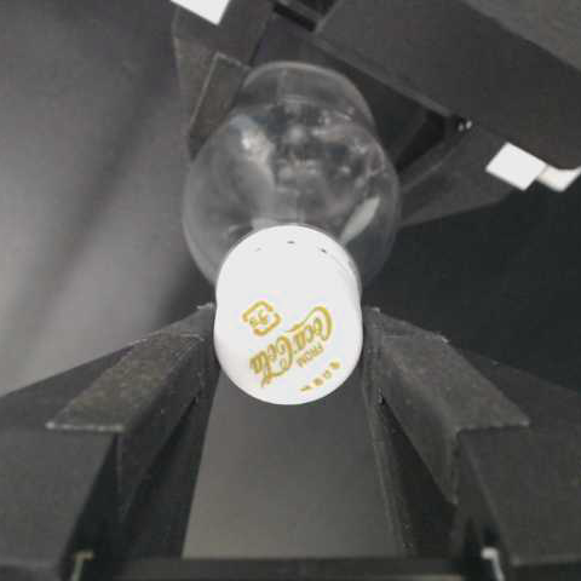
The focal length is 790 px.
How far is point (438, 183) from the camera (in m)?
0.247
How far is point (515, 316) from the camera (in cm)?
36.3
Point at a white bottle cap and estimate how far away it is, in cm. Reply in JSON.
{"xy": [287, 331], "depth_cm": 15.0}
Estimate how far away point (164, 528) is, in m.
0.121
